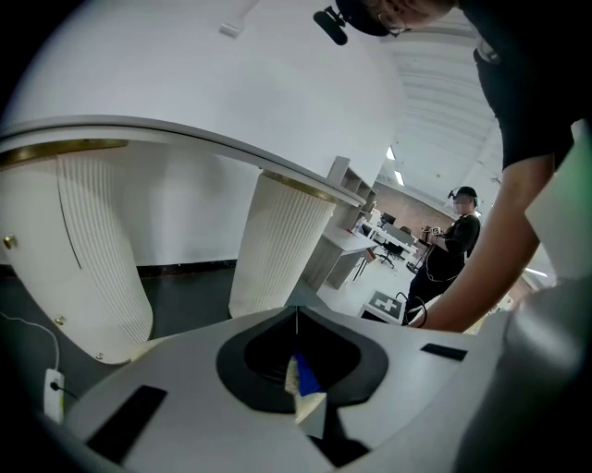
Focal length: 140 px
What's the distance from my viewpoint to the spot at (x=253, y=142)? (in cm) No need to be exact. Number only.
61
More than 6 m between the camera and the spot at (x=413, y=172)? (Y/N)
N.
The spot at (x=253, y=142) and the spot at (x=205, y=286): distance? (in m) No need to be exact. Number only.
0.87
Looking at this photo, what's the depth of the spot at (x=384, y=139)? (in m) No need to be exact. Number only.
1.27
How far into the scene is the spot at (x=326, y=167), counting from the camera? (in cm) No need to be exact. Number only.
100
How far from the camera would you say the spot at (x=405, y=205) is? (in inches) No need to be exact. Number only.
163
